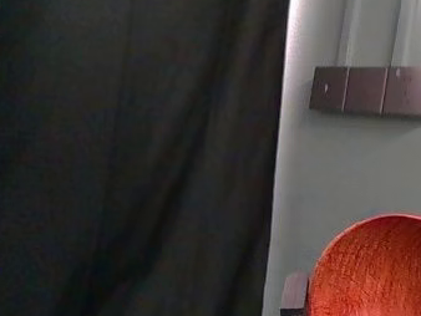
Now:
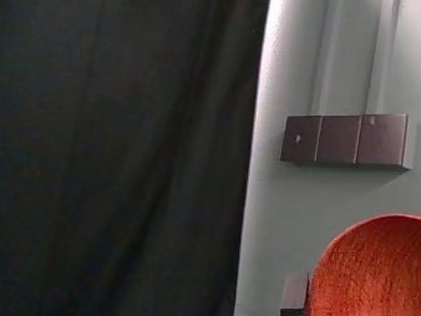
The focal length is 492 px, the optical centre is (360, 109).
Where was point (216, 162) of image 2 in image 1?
[248, 109]
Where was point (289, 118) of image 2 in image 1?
[317, 69]
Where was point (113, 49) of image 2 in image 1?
[150, 2]
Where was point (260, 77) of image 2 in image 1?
[288, 27]
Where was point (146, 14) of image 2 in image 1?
out of view
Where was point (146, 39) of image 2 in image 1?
out of view
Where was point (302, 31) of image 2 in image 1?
out of view
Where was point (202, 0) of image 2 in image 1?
out of view
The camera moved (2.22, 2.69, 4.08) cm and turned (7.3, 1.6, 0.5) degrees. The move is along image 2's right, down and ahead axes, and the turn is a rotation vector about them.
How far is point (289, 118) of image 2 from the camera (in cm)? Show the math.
Match in image 1: (317, 69)
Lens distortion: small
Corrected for the turn = (317, 69) rotated by (-7.3, -1.6, -0.5) degrees = (303, 132)
Parallax in x = 303 - 289 = 14 px
Pixels from centre = 303 - 360 = -57 px
Depth = (focal length × move right - pixels from centre × move ahead) / parallax = (492 × 2.22 - (-57) × 4.08) / 14 = (1092.24 - (-232.56)) / 14 = 1324.8 / 14 = 94.6 cm
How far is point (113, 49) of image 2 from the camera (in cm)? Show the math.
Match in image 1: (150, 2)
Lens distortion: small
Corrected for the turn = (150, 2) rotated by (-7.3, -1.6, -0.5) degrees = (137, 67)
Parallax in x = 137 - 113 = 24 px
Pixels from centre = 137 - 360 = -223 px
Depth = (focal length × move right - pixels from centre × move ahead) / parallax = (492 × 2.22 - (-223) × 4.08) / 24 = (1092.24 - (-909.84)) / 24 = 2002.08 / 24 = 83.4 cm
